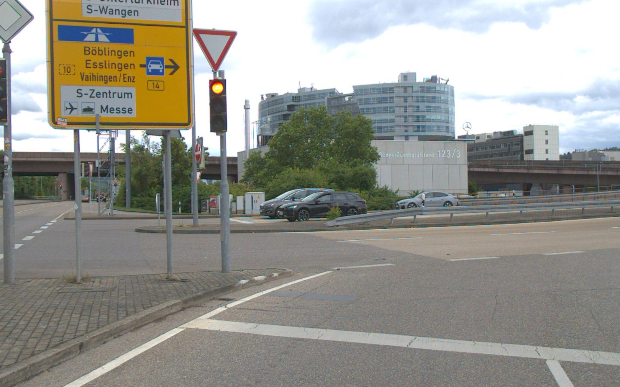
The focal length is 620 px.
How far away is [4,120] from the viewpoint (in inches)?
364

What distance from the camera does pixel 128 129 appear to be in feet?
32.7

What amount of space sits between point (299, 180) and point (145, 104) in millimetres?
41757

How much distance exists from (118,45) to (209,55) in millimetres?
1803

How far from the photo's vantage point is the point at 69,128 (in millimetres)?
9708

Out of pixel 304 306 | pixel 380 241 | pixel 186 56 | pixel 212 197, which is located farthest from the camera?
pixel 212 197

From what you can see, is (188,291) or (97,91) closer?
(188,291)

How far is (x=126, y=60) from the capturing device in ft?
32.5

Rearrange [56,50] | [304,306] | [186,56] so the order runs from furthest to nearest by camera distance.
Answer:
[186,56]
[56,50]
[304,306]

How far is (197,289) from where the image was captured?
8.80 m

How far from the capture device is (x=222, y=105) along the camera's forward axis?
1085cm

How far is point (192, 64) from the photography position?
33.8 ft

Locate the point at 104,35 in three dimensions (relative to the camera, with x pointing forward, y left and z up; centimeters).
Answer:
(979, 328, 240)

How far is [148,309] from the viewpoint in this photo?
7.21m

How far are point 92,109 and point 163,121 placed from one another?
112 centimetres

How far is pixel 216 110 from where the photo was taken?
10.8m

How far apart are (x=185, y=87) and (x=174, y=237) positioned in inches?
464

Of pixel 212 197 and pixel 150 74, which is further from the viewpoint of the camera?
pixel 212 197

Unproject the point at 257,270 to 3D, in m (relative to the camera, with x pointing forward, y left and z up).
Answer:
(11.82, 1.01, -1.41)

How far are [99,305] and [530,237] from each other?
52.6ft

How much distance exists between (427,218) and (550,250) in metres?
14.4

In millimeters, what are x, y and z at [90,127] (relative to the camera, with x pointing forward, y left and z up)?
(9681, 3467, 995)

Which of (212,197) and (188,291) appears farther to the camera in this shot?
(212,197)
